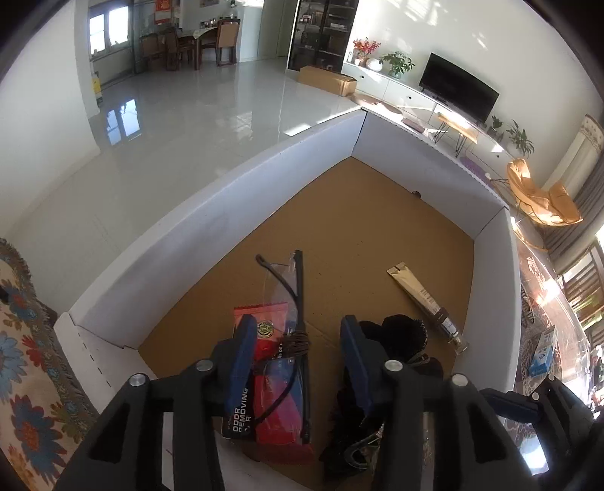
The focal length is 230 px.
Find which of the spot at [353, 164] and the spot at [285, 82] lies farther from the camera.
=> The spot at [285, 82].
Could you check if the spot at [216, 203] is closer to the camera than 10 in? Answer yes or no.
=> Yes.
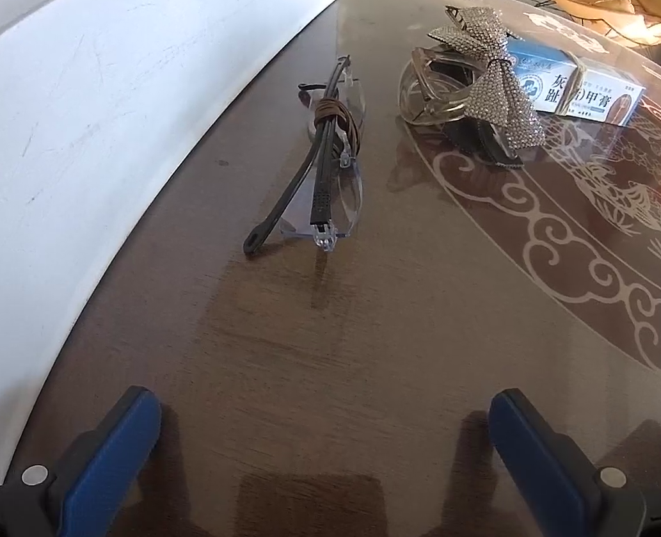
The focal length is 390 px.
Find which of the spot at [419, 249] and the spot at [605, 201] lies farther from the camera.
=> The spot at [605, 201].
Could you check if the spot at [563, 150] is closer to the camera than 4 in? Answer yes or no.
=> No.
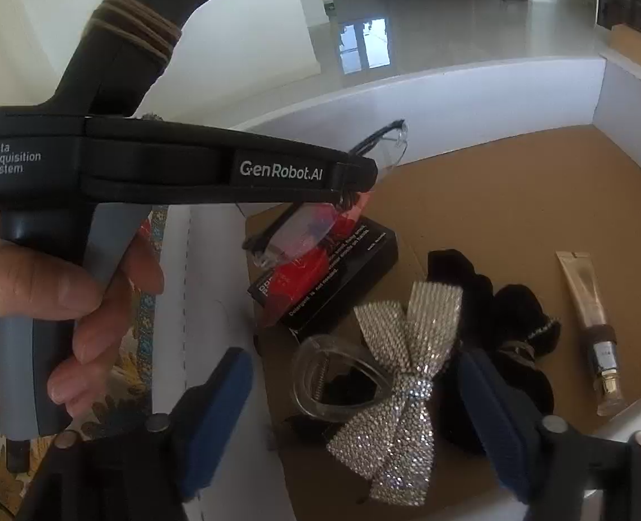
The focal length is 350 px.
Find which of the spot at [456, 174] and the spot at [164, 94] lies farther from the camera.
=> The spot at [164, 94].
Could you check if the spot at [593, 275] is closer to the camera than 12 in? Answer yes or no.
=> Yes.
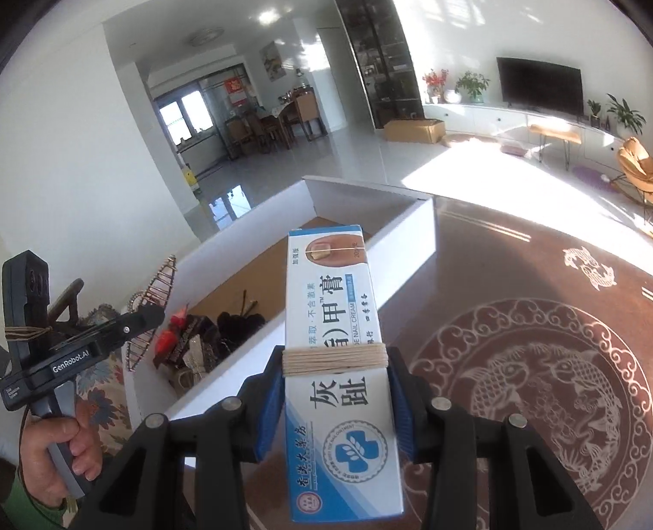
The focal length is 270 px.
Find which of the spot at [265, 391] and the spot at [558, 270] lies farther from the camera.
=> The spot at [558, 270].
Could you check if the spot at [418, 166] is closer to the camera than 40 in? Answer yes or no.
=> No.
